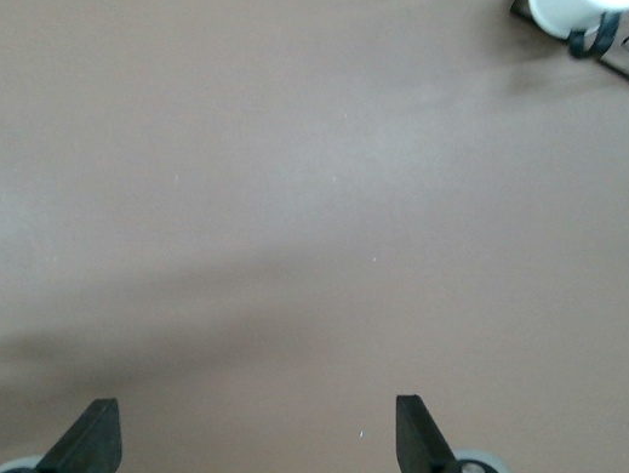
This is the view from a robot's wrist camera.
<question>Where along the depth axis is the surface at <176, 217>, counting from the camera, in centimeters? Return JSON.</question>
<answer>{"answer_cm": 57.3}</answer>
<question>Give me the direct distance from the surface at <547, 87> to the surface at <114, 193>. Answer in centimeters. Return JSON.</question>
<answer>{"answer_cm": 54.0}</answer>
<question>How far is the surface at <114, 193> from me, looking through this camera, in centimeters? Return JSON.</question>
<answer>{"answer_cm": 56.9}</answer>
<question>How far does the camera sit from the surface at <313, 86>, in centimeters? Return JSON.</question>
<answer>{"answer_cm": 56.2}</answer>
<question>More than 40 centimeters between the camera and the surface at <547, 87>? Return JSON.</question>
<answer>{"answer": true}</answer>
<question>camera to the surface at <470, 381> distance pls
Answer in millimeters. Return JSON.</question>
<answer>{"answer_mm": 599}</answer>
